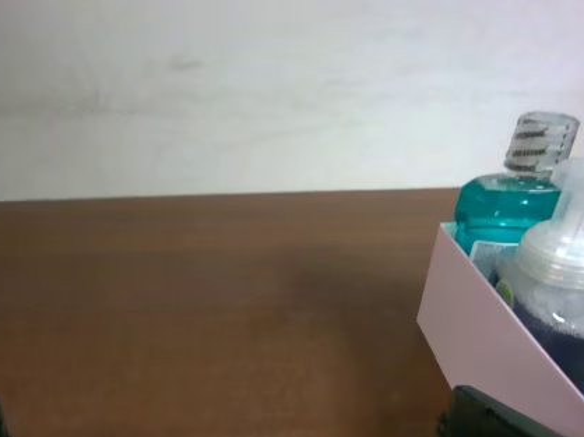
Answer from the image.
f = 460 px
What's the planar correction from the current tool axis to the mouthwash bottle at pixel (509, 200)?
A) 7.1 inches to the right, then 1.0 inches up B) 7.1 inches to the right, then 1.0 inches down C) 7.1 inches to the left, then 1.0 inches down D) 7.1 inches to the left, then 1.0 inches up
B) 7.1 inches to the right, then 1.0 inches down

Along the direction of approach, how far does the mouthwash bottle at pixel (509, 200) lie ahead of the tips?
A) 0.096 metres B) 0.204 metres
B) 0.204 metres

